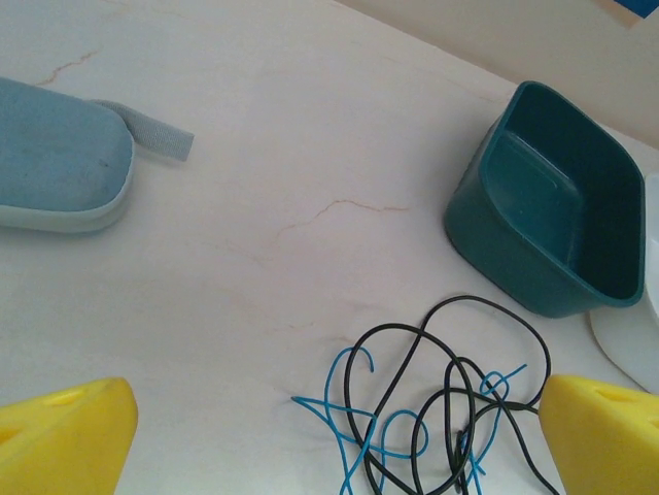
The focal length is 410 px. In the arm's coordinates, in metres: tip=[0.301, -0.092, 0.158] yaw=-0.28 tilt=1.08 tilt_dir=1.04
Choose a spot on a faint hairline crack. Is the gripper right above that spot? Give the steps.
Faint hairline crack: at (88, 56)
Where the gripper would land: (218, 459)
Offset right in the picture ≈ -0.132 m
Offset up in the picture ≈ 0.252 m
Picture right, in the arm's axes = (cos(yaw), sin(yaw)) = (cos(-0.28), sin(-0.28)) = (0.961, -0.276)
Picture up, in the arm's axes = (-sin(yaw), cos(yaw)) = (0.276, 0.961)
Move = offset right × picture right + offset up × picture up = -0.132 × (0.961, -0.276) + 0.252 × (0.276, 0.961) = (-0.057, 0.279) m
New position = tip + move = (0.301, -0.092) + (-0.057, 0.279) = (0.244, 0.187) m
Length of the move = √((-0.057)² + 0.279²) = 0.285 m
Lined up (within 0.02 m)? 0.285 ≥ 0.02, so no
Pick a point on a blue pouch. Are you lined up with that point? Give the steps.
Blue pouch: at (67, 146)
Where the gripper would land: (218, 459)
Offset right in the picture ≈ -0.106 m
Offset up in the picture ≈ 0.136 m
Picture right, in the arm's axes = (cos(yaw), sin(yaw)) = (cos(-0.28), sin(-0.28)) = (0.961, -0.276)
Picture up, in the arm's axes = (-sin(yaw), cos(yaw)) = (0.276, 0.961)
Move = offset right × picture right + offset up × picture up = -0.106 × (0.961, -0.276) + 0.136 × (0.276, 0.961) = (-0.064, 0.160) m
New position = tip + move = (0.301, -0.092) + (-0.064, 0.160) = (0.237, 0.068) m
Length of the move = √((-0.064)² + 0.160²) = 0.172 m
Lined up (within 0.02 m)? 0.172 ≥ 0.02, so no
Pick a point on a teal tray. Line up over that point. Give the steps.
Teal tray: at (546, 213)
Where the gripper would land: (218, 459)
Offset right in the picture ≈ 0.305 m
Offset up in the picture ≈ 0.238 m
Picture right, in the arm's axes = (cos(yaw), sin(yaw)) = (cos(-0.28), sin(-0.28)) = (0.961, -0.276)
Picture up, in the arm's axes = (-sin(yaw), cos(yaw)) = (0.276, 0.961)
Move = offset right × picture right + offset up × picture up = 0.305 × (0.961, -0.276) + 0.238 × (0.276, 0.961) = (0.359, 0.145) m
New position = tip + move = (0.301, -0.092) + (0.359, 0.145) = (0.660, 0.053) m
Length of the move = √(0.359² + 0.145²) = 0.387 m
Lined up before moving (within 0.02 m)? 0.387 ≥ 0.02, so no
